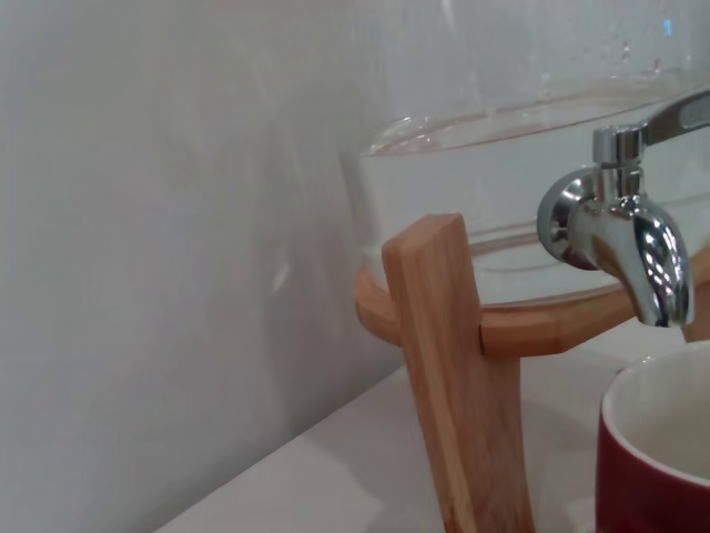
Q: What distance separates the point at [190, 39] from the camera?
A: approximately 32.8cm
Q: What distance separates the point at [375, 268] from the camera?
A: approximately 28.2cm
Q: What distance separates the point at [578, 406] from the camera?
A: approximately 35.2cm
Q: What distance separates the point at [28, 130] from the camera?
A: approximately 28.5cm
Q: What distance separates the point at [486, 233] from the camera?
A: approximately 23.8cm
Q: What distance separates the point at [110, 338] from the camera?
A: approximately 31.9cm
